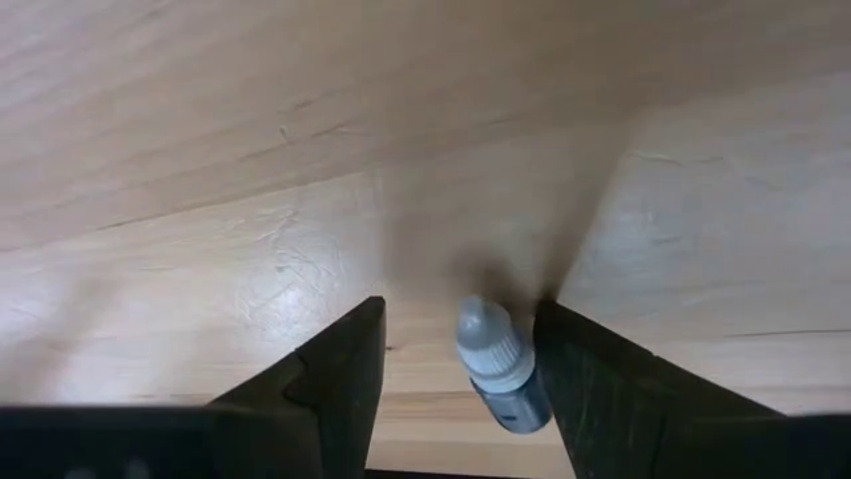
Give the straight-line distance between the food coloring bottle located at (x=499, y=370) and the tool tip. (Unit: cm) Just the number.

1.6

